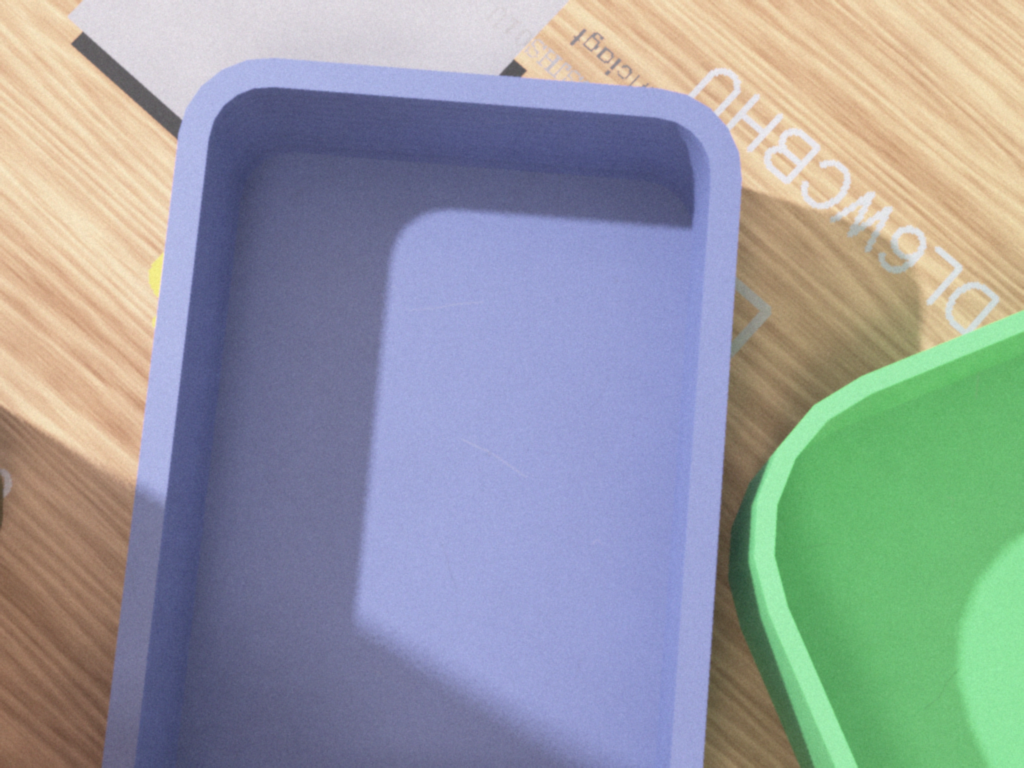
**How far back from the lens is the spot at pixel <579, 683>? [cm] Roughly is fine.**
The spot at pixel <579, 683> sits about 41 cm away.

**How far back from the lens is the spot at pixel <721, 207>? [cm] Roughly is fine.**
The spot at pixel <721, 207> sits about 38 cm away.

**How far back from the lens is the spot at pixel <697, 590>? [cm] Roughly is fine.**
The spot at pixel <697, 590> sits about 37 cm away.

